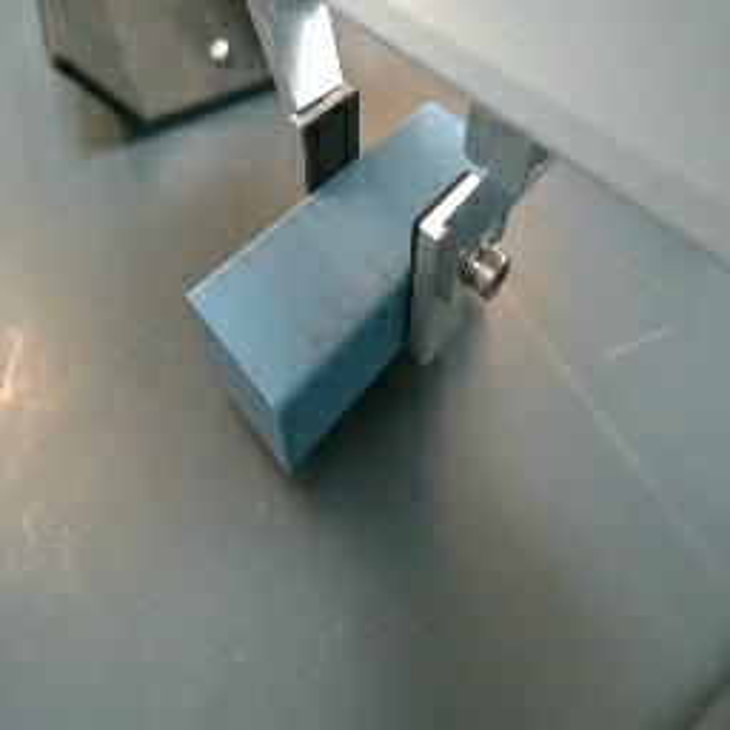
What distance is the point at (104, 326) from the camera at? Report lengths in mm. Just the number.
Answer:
163
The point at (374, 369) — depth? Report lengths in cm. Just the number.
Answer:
14.1
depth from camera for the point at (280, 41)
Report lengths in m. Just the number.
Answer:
0.130
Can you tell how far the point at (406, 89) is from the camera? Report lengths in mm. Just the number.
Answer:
236
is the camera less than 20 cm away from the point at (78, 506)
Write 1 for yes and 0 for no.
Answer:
1
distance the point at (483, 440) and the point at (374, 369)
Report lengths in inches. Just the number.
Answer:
1.5
